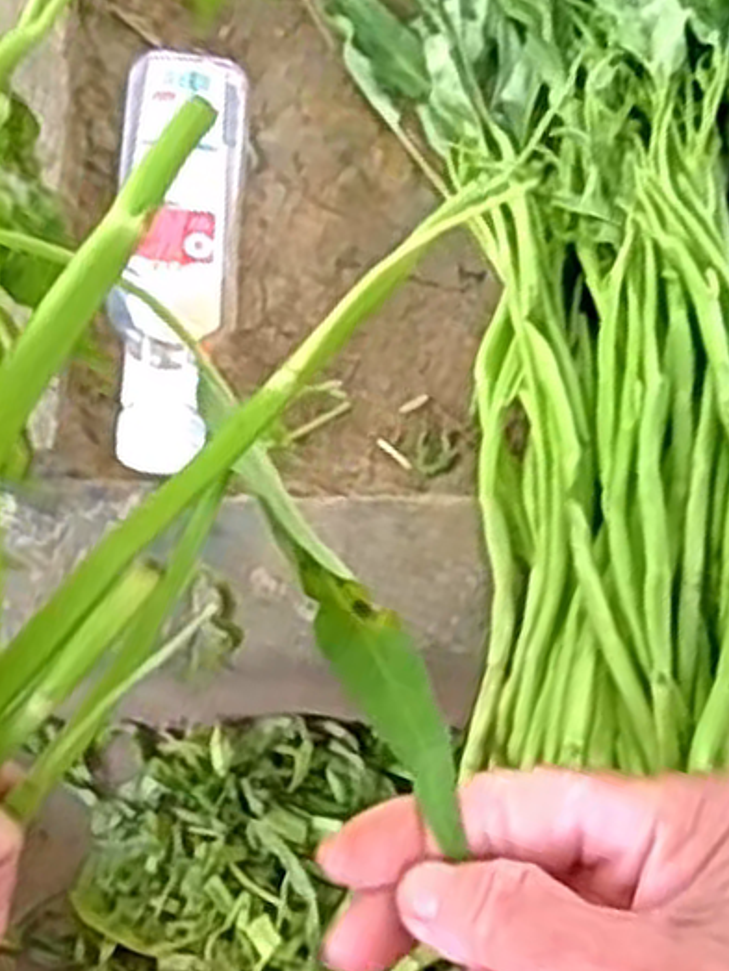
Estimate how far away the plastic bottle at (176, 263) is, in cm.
65.3
